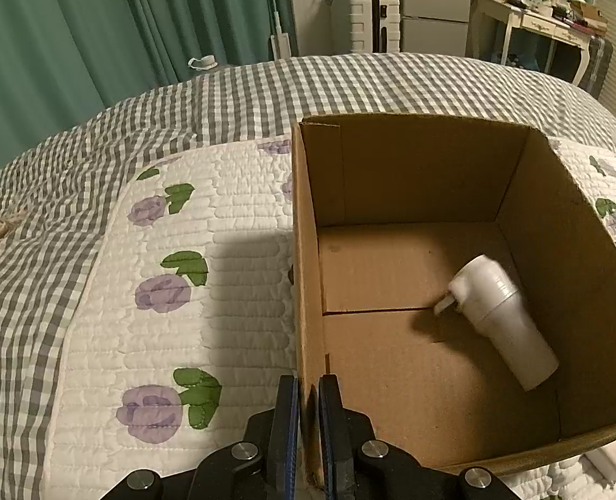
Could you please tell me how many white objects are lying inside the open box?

There is one white object inside the box.

Distance of the point at 503,323 from the lens? Answer in inches. Round it. Leave out the unit.

8

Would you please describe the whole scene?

An open brown box sits on a white quilted cover with purple flowers and green leaves, laid over a black and white checked cloth on a bed. A white object with a wide head lies inside the box, and a dark gripper reaches in from the bottom of the view. Behind the bed are green curtains on the left and a pale table with curved legs on the right.

Distance of the spot at pixel 389,18 from the lens? Answer in inches. Round it. Leave out the unit.

53

Of the cardboard box at 585,233 and the bed at 111,282, which is a longer way from the camera?

bed

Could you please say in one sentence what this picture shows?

A gripper is at the edge of an open cardboard box with a white cylindrical object inside, resting on a bed with a flowered quilted cover.

how far is it the bed at 111,282 to the point at 503,323
Answer in inches. Round it. Leave out the unit.

12

